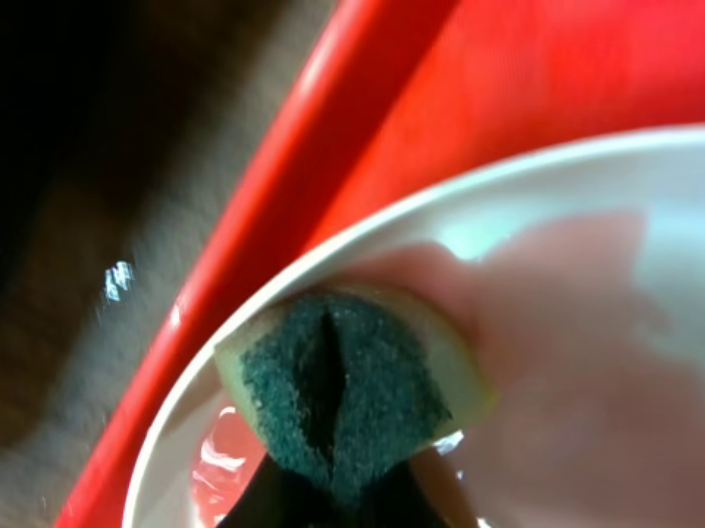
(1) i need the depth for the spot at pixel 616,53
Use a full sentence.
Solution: In camera coordinates, the spot at pixel 616,53 has a depth of 7.8 centimetres.
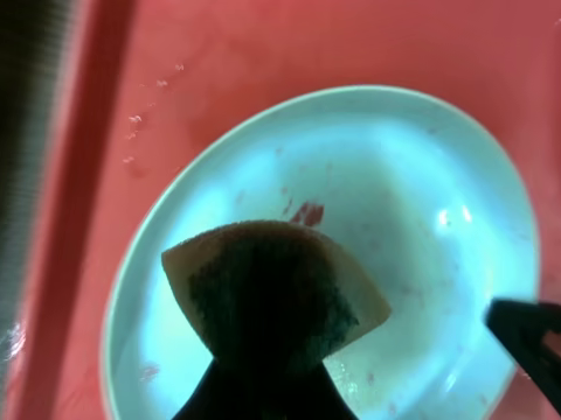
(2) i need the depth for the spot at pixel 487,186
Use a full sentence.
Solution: In camera coordinates, the spot at pixel 487,186 has a depth of 17.6 centimetres.
